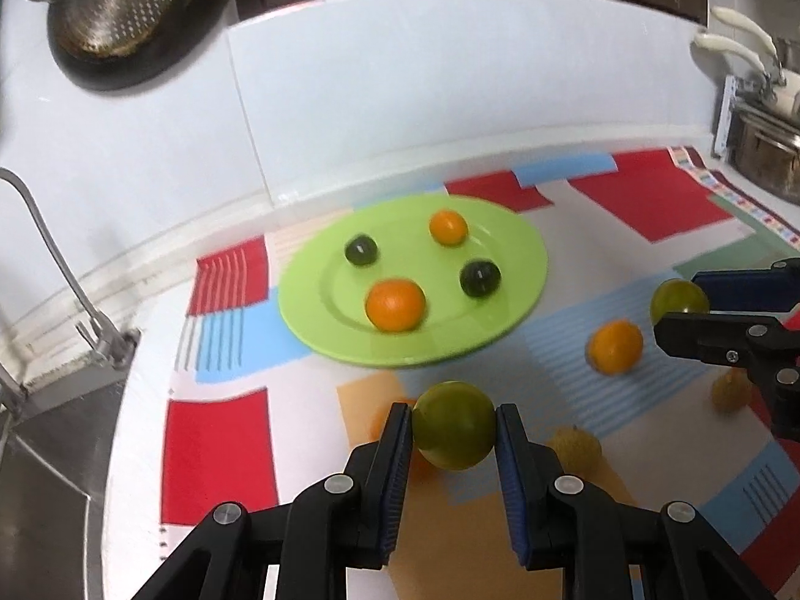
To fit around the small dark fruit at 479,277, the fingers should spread 2.9 centimetres.
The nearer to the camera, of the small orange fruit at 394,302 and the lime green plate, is the small orange fruit.
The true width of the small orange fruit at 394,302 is 4.0 centimetres.
